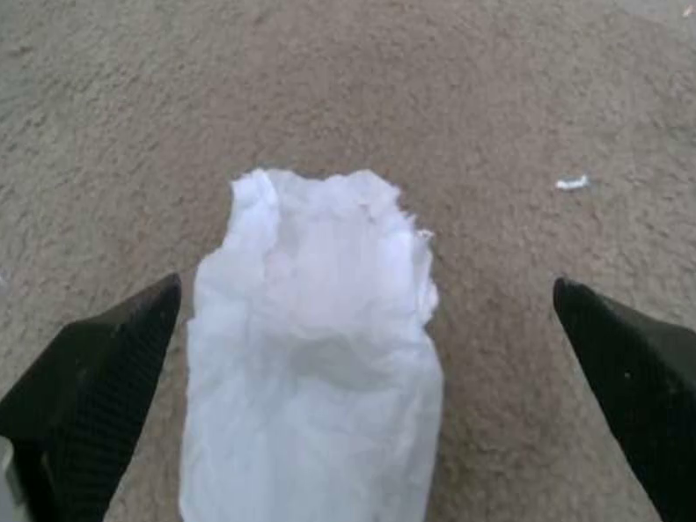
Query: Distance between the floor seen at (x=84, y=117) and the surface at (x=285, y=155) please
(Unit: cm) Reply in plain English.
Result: Looks like 9.5 centimeters.
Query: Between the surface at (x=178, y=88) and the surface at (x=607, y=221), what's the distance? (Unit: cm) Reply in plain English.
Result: My estimate is 19.0 centimeters.
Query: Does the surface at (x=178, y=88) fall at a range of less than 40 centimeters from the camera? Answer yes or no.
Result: yes
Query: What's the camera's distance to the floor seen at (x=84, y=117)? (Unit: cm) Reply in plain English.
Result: It's roughly 19.3 centimeters from the lens.
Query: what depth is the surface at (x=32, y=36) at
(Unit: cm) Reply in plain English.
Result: Roughly 21.0 centimeters.
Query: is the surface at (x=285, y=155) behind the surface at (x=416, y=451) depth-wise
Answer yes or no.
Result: yes
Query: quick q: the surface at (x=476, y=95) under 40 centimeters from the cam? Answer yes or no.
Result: yes
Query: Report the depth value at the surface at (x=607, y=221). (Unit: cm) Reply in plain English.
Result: Its depth is about 17.6 centimeters.
